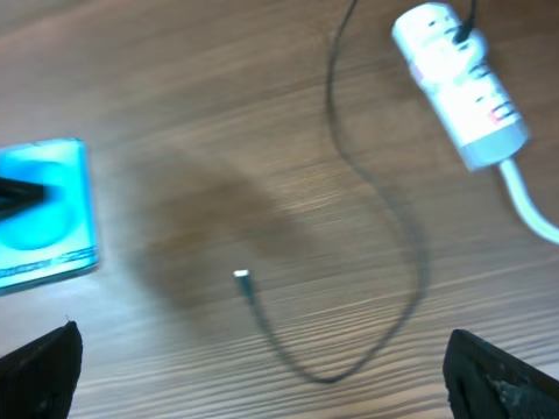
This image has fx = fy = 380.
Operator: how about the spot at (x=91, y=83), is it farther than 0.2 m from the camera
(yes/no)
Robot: yes
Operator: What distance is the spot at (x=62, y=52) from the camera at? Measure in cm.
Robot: approximately 53.6 cm
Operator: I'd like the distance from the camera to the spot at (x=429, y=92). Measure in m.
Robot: approximately 0.465 m
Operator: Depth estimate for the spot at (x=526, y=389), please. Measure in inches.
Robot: approximately 2.7 in
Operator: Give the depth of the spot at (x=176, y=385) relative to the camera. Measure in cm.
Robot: approximately 44.2 cm
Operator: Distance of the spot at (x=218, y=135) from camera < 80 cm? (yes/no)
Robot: yes
